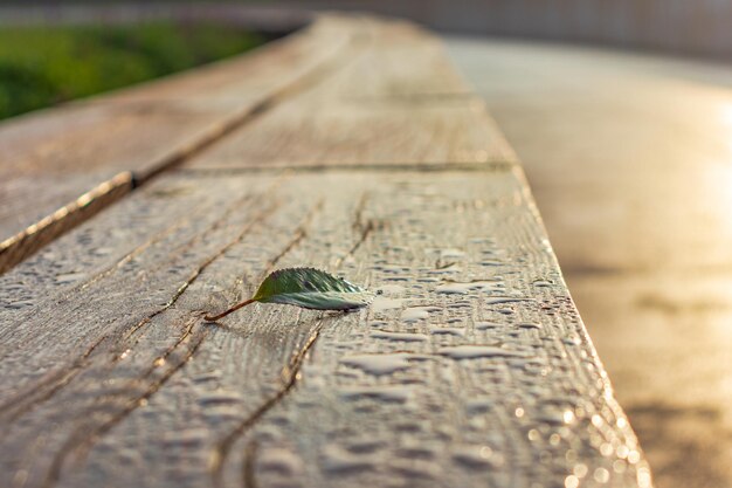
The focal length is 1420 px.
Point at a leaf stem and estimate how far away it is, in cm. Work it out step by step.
Position in the image: (228, 310)
Opposite edges: (205, 320), (255, 300)
Apparent span = √((255 - 205)² + (320 - 300)²) = 54 px
True span ≈ 1.4 cm
Distance = focal length · true span / apparent span = 1420 · 1.4 / 54 = 36.8 cm
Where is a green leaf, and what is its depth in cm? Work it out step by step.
Position in the image: (306, 291)
Opposite edges: (205, 317), (373, 294)
Apparent span = √((373 - 205)² + (317 - 294)²) = 170 px
True span ≈ 4.5 cm
Distance = focal length · true span / apparent span = 1420 · 4.5 / 170 = 37.6 cm
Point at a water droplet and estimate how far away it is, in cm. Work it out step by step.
Position in the image: (478, 352)
Opposite edges: (439, 351), (525, 355)
Apparent span = √((525 - 439)² + (355 - 351)²) = 86 px
True span ≈ 2.1 cm
Distance = focal length · true span / apparent span = 1420 · 2.1 / 86 = 34.7 cm
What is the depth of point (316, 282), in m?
0.38
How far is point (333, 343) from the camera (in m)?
0.35
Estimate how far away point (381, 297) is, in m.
0.38
